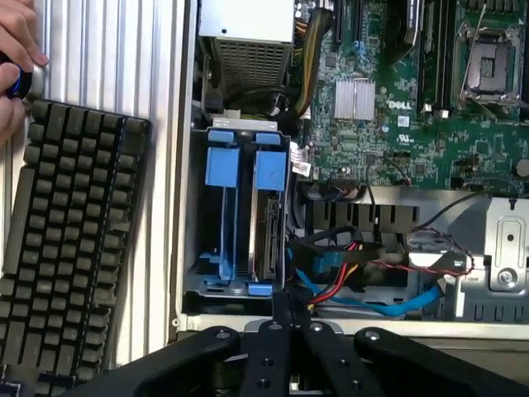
The breadth of the finned silver heatsink at (355,94) is about 4.5 centimetres.
The photo places the motherboard at (428,101) at a depth of 35.2 centimetres.
The keyboard at (79,182) has a depth from the camera of 34.3 centimetres.
